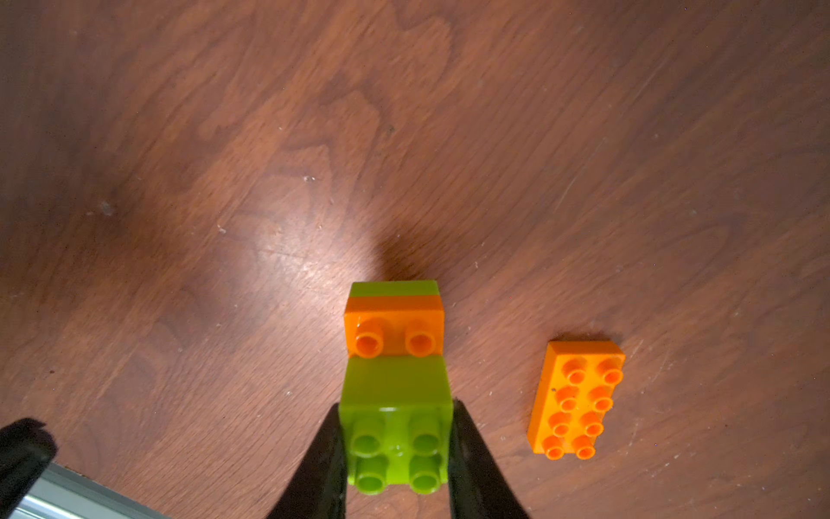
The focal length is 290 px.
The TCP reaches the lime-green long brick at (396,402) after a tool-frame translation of 0.002 metres to the left, 0.017 metres up and 0.007 metres back.
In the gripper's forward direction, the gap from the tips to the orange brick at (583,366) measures 0.034 metres.
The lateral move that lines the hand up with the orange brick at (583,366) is 0.081 metres to the right.
